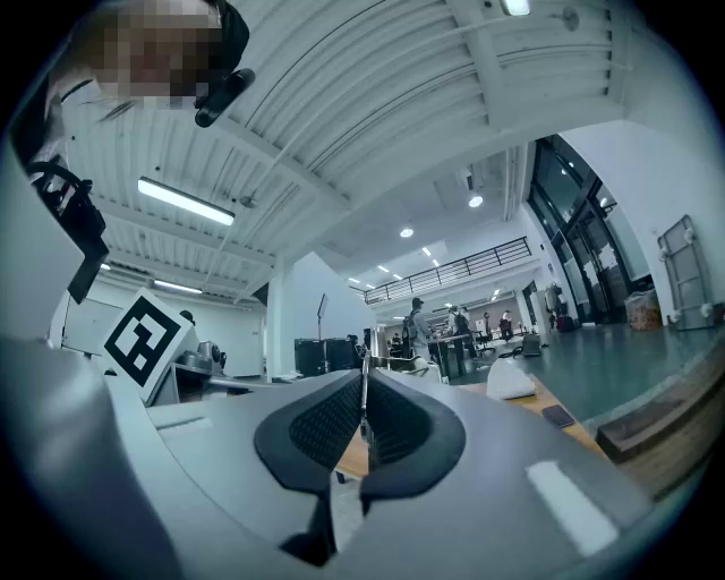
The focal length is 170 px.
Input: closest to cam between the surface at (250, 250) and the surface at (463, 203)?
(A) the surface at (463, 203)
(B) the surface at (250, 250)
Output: B
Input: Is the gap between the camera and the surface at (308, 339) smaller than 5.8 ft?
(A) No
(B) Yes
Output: A
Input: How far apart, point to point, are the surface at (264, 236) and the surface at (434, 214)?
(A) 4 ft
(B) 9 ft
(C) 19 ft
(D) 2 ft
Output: C
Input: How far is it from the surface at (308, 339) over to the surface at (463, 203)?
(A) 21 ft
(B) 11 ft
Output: A
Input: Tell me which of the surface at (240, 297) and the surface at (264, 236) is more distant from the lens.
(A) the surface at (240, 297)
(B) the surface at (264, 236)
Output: A
